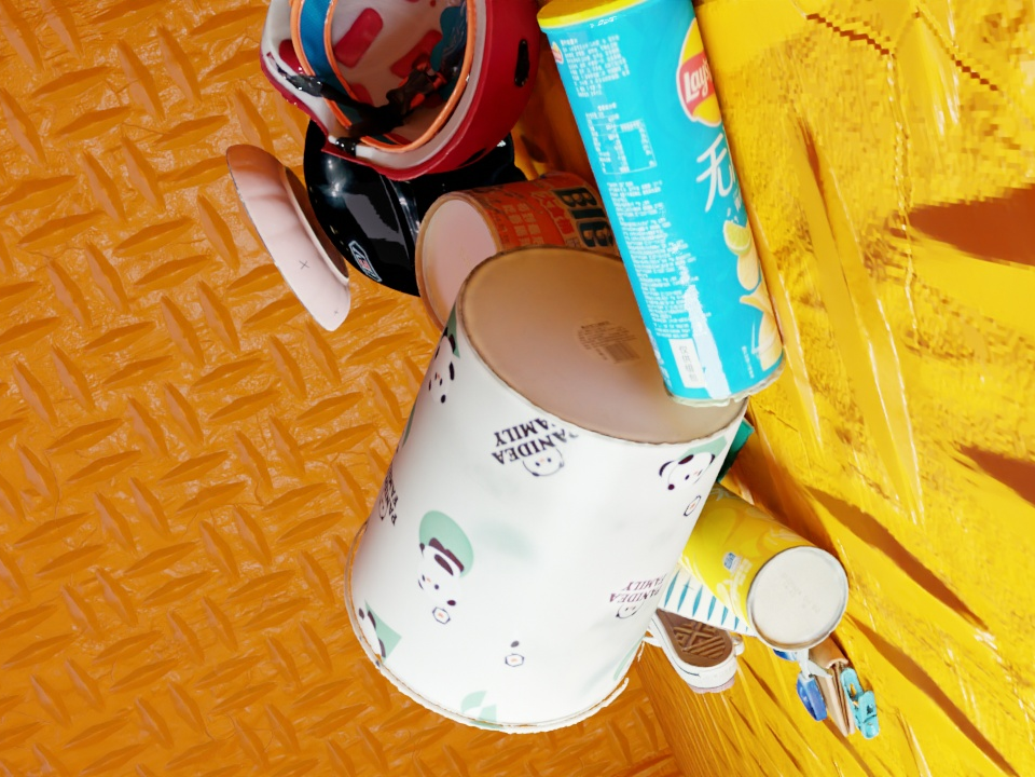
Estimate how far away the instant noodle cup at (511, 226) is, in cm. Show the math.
Opposite edges: (415, 272), (599, 197)
True size ≈ 16.4 cm
Apparent size = sqrt((599 - 415)^2 + (272 - 197)^2) = 199 px
Focal length ≈ 990 px
Depth = focal length * true size / apparent size = 990 * 16.4 / 199 = 81.6 cm
